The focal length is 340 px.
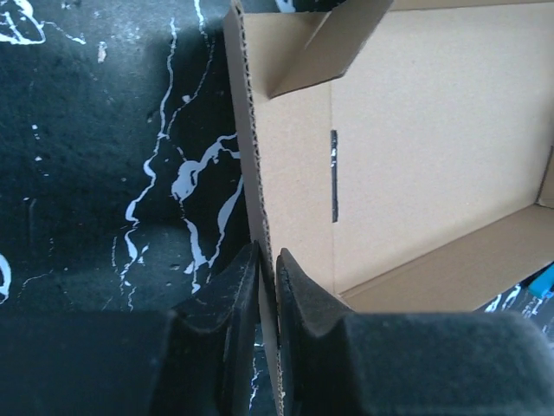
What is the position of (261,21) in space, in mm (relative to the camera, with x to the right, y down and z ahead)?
(-4, -85, 152)

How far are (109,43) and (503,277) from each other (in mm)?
283

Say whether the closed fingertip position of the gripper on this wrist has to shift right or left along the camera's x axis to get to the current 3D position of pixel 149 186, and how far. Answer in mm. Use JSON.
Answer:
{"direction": "left", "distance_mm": 55}

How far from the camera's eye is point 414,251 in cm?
26.7

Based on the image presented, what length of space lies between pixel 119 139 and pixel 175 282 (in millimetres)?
80

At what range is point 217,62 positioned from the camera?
0.504 feet

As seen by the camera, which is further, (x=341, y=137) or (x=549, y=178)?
(x=549, y=178)

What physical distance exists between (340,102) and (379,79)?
0.030 metres

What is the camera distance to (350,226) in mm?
225

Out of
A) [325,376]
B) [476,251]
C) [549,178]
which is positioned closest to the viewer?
[325,376]

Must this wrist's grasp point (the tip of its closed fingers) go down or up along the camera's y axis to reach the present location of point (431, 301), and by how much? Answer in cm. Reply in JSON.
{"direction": "down", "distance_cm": 4.3}

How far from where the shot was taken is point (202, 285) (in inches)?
7.51

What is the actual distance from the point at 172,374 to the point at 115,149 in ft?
0.429

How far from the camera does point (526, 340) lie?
0.032 m

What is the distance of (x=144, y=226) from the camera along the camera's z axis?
164 mm

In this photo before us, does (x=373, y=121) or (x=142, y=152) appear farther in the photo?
(x=373, y=121)

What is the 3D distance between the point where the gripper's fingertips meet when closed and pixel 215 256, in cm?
4.9

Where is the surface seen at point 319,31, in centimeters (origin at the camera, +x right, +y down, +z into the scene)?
(2.4, -8.6, 16.3)

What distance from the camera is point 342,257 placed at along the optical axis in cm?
23.1

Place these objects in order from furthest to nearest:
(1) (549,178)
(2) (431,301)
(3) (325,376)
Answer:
(1) (549,178)
(2) (431,301)
(3) (325,376)

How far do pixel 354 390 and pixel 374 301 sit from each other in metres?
0.219

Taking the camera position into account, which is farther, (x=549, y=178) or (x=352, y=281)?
(x=549, y=178)

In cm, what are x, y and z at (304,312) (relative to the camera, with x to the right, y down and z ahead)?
(0.8, 2.3, 7.7)

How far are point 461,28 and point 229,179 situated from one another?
0.589 feet

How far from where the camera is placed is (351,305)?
9.10 inches

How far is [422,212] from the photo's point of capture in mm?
258

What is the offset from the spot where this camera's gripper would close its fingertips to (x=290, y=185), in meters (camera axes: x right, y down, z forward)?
(0.013, -0.033, 0.041)
